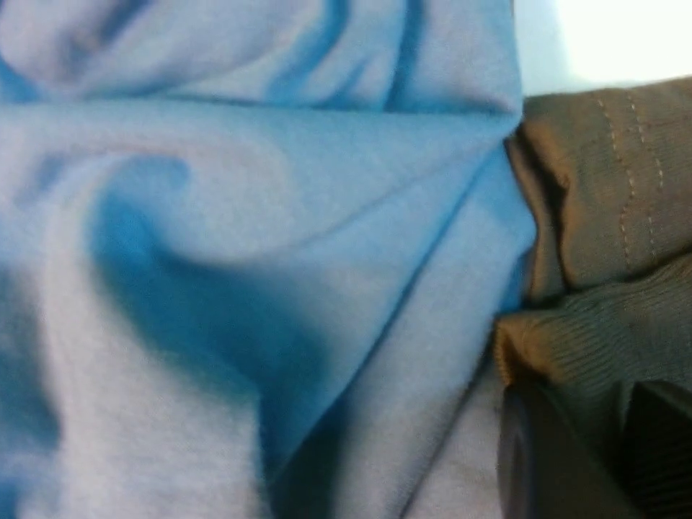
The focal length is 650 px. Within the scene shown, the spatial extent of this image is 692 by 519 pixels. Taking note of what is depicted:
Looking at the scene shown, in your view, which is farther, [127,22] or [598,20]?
[598,20]

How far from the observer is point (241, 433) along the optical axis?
0.10 metres

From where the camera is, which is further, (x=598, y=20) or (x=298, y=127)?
(x=598, y=20)

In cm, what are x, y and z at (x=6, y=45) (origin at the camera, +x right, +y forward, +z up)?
(-5.2, 10.1, 3.3)

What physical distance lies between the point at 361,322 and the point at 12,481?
0.194 ft

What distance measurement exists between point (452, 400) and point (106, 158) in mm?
72

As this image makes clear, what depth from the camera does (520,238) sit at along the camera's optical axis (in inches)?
4.75

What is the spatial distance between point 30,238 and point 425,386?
0.07 m

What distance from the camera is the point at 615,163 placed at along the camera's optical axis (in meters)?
0.13

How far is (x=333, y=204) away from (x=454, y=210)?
0.03 m

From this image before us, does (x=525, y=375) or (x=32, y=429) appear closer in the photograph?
(x=32, y=429)

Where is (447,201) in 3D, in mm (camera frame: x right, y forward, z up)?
(18, 115, 10)

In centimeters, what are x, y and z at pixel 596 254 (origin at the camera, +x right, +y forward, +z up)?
(4.8, 12.5, 0.1)

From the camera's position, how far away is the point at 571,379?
114 mm

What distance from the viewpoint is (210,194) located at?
0.323 ft

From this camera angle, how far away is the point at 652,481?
0.334 feet

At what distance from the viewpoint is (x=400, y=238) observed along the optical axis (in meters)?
0.11

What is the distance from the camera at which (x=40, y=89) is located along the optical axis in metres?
0.10

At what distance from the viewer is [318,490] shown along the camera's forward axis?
0.12m

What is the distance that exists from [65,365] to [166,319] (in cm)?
1.6
